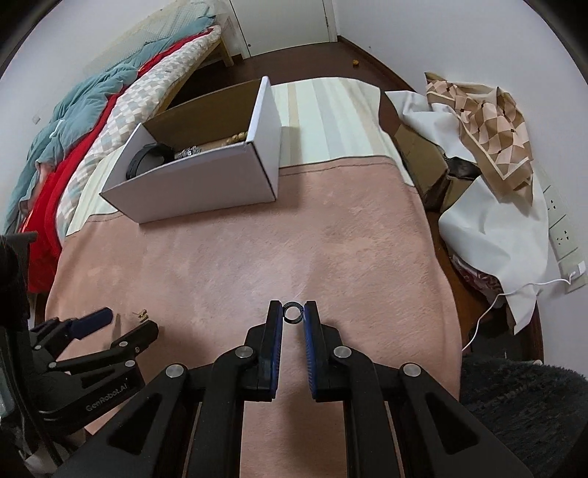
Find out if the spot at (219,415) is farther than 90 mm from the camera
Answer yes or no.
no
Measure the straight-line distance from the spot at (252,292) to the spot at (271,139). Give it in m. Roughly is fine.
0.14
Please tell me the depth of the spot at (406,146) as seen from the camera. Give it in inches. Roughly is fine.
24
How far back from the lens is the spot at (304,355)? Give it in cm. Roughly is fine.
14
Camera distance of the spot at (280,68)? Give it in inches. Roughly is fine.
51
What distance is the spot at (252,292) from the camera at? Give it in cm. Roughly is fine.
17
